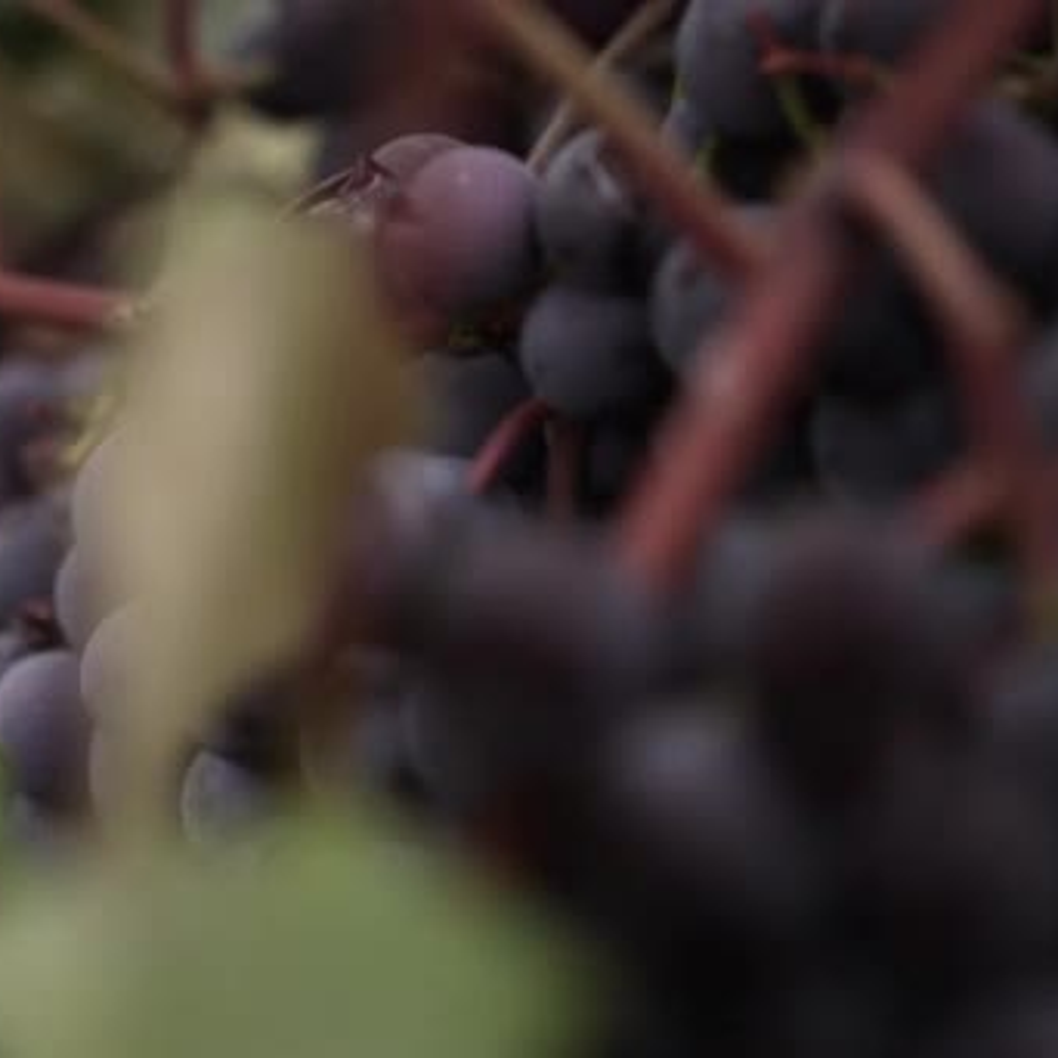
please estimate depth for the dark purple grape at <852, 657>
22 centimeters
